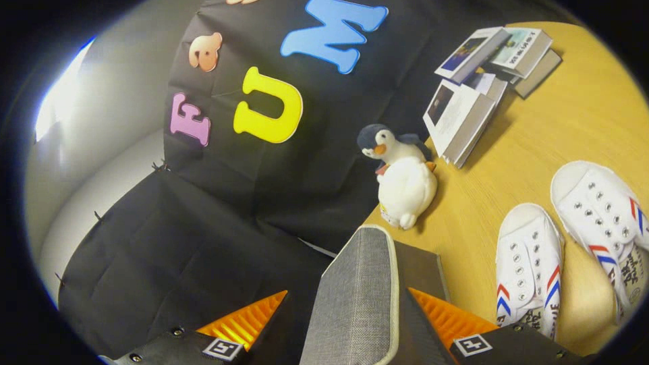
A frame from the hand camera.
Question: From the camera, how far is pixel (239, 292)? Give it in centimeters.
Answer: 82.5 centimeters, roughly.

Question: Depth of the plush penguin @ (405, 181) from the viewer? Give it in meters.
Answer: About 0.475 meters.

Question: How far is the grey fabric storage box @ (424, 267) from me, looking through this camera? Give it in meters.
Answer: 0.314 meters or so.

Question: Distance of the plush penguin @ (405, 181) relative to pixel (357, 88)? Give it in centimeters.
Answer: approx 46.0 centimeters

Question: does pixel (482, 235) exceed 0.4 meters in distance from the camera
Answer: no

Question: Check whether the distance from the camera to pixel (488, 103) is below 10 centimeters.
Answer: no

